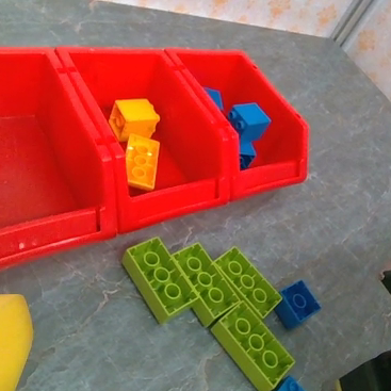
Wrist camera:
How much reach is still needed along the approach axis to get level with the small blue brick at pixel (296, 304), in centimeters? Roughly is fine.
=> around 22 cm
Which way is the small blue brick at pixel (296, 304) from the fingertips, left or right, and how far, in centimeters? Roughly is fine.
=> right 6 cm
